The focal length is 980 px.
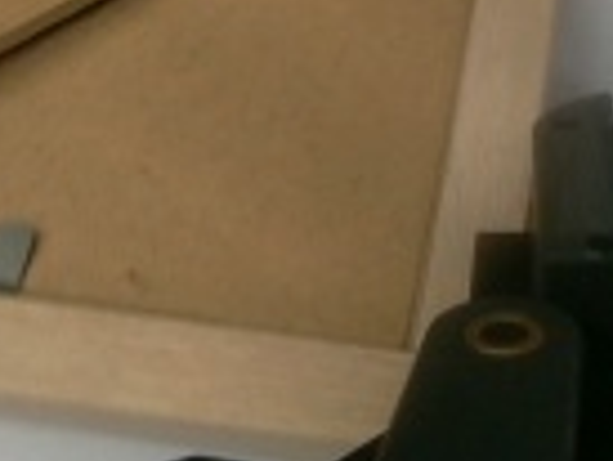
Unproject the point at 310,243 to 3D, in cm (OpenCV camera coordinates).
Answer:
(0.1, 0.2, 14.8)

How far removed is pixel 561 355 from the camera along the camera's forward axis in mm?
65

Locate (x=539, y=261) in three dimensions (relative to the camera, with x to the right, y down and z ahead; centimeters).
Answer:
(1.8, 0.2, 7.2)

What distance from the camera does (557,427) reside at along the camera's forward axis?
58 mm

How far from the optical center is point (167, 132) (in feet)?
0.518

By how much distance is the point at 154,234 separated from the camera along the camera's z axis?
152 mm

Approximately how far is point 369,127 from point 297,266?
0.025 meters

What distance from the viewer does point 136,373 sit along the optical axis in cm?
13.7

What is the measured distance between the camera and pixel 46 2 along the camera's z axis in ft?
0.537

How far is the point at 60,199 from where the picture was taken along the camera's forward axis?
15.6 cm

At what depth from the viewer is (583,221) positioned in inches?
2.92

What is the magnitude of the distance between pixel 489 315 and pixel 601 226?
0.012m

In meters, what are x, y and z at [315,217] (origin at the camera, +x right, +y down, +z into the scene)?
(0.002, -0.002, 0.149)

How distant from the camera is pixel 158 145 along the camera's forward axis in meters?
0.157
